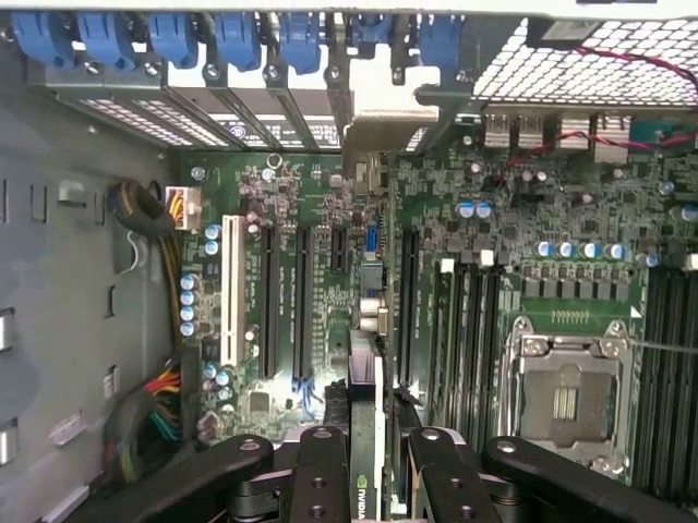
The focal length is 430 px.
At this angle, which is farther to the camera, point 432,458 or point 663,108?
point 663,108

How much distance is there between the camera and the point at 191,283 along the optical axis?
9.81 inches

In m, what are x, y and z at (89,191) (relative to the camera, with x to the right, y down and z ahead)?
(-0.110, -0.032, 0.181)

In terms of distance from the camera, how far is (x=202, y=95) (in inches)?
6.10

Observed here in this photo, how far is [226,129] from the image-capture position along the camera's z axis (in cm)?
20.2

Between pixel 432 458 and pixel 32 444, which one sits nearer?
pixel 432 458

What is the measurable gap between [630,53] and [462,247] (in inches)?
4.88

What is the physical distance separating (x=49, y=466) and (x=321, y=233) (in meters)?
0.16

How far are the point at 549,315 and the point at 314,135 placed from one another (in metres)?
0.17

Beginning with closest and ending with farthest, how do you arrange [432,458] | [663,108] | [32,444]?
[432,458] < [32,444] < [663,108]

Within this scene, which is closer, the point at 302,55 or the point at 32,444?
the point at 302,55

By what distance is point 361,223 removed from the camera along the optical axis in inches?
9.88

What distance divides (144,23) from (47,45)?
1.16 inches

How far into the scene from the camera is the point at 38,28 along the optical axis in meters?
0.13

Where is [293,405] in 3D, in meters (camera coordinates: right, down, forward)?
(-0.033, 0.084, 0.259)

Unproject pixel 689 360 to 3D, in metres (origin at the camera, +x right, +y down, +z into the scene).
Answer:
(0.199, 0.055, 0.248)

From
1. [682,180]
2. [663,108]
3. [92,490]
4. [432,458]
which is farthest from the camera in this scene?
[682,180]

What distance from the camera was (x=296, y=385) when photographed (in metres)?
0.26

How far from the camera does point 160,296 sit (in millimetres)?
246

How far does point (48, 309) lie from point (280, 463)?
0.12 meters

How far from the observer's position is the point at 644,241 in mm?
244

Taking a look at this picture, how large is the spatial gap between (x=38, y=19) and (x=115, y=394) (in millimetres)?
158

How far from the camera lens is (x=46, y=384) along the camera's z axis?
0.16m
